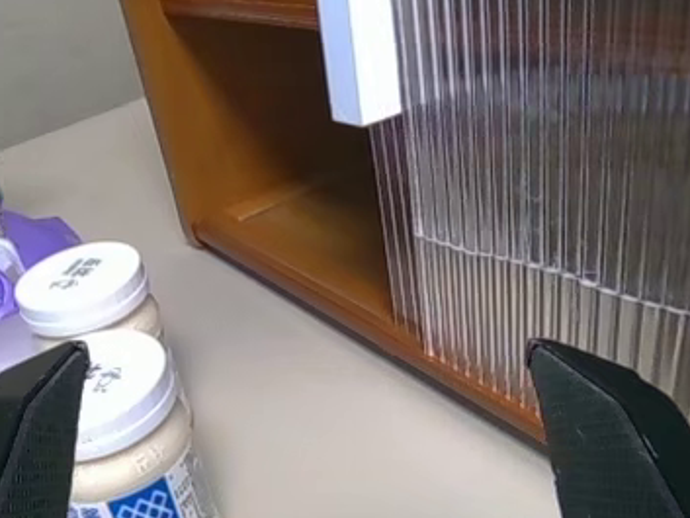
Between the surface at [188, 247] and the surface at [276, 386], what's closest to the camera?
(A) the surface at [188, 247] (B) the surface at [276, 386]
(B) the surface at [276, 386]
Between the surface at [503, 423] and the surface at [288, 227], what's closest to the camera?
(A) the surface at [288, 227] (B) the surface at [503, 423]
(B) the surface at [503, 423]
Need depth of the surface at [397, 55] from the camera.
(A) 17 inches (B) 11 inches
(B) 11 inches
